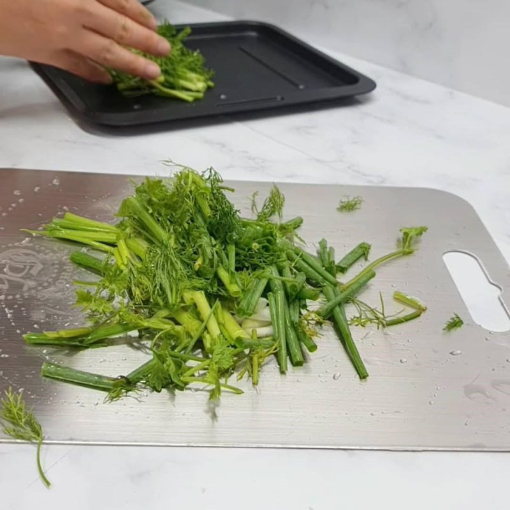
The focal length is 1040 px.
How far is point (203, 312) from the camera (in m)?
0.699
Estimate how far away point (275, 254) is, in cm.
73.7
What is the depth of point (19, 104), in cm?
96.8
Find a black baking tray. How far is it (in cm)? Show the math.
Position in the image: (236, 80)
Opposite edges: (60, 97), (371, 80)
Size in the image = √((371 - 60)² + (97 - 80)²) = 311 px
Actual size ≈ 30.6 cm
Distance from the camera = focal length · actual size / size in the image = 1040 · 30.6 / 311 = 102.3 cm
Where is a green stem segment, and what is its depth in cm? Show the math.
Position in the image: (346, 334)
Opposite edges: (327, 286), (363, 378)
Size in the image = √((363 - 327)² + (378 - 286)²) = 99 px
Actual size ≈ 6.7 cm
Distance from the camera = focal length · actual size / size in the image = 1040 · 6.7 / 99 = 70.4 cm
